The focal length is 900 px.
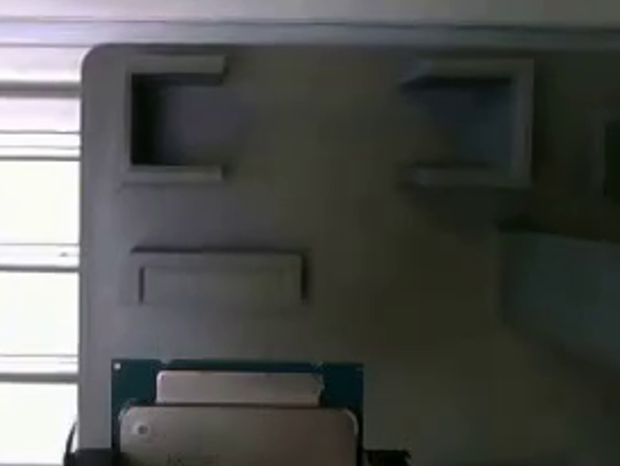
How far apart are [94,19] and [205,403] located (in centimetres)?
18.9

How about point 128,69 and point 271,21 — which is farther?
point 271,21

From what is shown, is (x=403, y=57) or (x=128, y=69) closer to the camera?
(x=128, y=69)

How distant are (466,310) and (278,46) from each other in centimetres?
11.2

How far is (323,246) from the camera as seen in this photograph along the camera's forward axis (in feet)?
1.030

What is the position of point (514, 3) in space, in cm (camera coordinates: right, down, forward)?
(7.0, -8.0, 32.5)

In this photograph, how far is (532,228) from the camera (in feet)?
1.063

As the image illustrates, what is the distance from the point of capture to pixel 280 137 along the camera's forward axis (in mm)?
310

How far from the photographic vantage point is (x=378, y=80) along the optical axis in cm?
31.3

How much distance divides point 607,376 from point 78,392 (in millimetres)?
185

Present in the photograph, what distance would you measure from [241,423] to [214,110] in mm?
167

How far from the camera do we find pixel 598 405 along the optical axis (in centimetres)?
33.2

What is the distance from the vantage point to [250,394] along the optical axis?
0.164 m

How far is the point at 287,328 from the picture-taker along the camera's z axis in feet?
1.030

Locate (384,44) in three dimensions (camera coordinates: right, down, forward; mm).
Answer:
(25, -66, 320)

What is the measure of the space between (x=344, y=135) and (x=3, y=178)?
12.0 centimetres

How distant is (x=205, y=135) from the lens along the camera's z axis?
30.6cm

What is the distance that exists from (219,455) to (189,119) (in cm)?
16.8

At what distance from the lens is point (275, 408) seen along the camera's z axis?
161mm

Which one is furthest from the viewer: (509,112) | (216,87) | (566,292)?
(216,87)

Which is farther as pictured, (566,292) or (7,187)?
(7,187)

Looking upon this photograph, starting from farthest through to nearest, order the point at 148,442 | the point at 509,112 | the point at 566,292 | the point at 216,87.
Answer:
1. the point at 216,87
2. the point at 509,112
3. the point at 566,292
4. the point at 148,442

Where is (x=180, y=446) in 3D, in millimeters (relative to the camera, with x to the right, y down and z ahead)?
(-23, 38, 157)
